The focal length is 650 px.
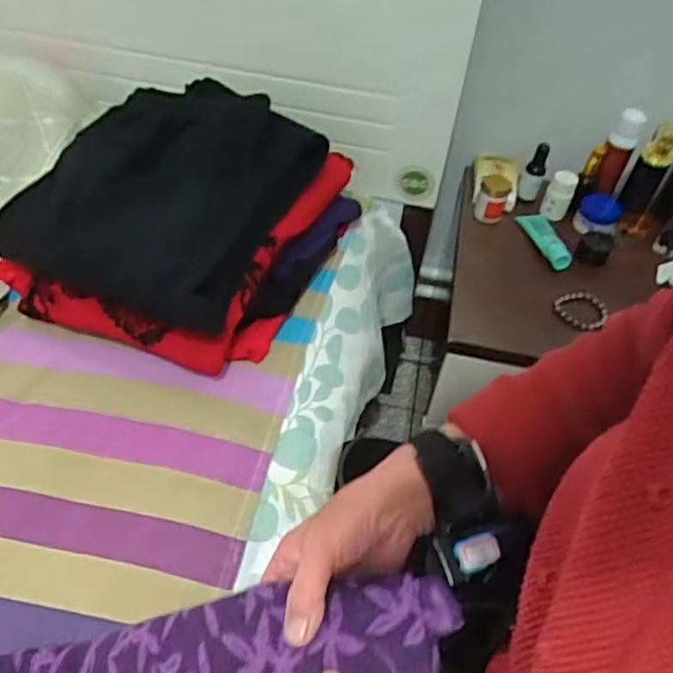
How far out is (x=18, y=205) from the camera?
26.63 inches

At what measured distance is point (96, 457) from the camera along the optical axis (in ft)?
1.994

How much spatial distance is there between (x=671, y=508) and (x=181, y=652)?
312mm

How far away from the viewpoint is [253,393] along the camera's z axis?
0.669 metres

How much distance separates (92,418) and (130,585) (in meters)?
0.169

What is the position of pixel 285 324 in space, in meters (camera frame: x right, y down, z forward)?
(-0.059, -0.014, 0.742)

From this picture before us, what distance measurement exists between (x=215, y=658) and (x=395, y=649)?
0.385ft

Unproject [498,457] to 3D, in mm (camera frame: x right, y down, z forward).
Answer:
(105, 79, 419)

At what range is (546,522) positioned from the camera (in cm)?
31.8

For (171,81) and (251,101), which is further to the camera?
(171,81)

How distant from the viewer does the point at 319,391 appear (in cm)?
68.8

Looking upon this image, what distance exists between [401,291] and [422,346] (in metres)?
0.419

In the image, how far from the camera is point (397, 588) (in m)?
0.387

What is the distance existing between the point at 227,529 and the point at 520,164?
2.394 ft

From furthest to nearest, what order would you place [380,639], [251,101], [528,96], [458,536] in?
[528,96], [251,101], [458,536], [380,639]

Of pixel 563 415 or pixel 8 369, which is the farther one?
pixel 8 369

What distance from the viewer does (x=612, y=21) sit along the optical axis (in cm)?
87.4

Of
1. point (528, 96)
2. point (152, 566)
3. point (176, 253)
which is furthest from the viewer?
point (528, 96)

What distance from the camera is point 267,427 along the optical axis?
66.2 cm

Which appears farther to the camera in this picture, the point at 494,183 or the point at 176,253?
the point at 494,183

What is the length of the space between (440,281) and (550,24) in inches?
22.15

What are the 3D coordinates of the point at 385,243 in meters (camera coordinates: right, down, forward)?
(0.069, -0.133, 0.920)

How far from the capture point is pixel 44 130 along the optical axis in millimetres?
853
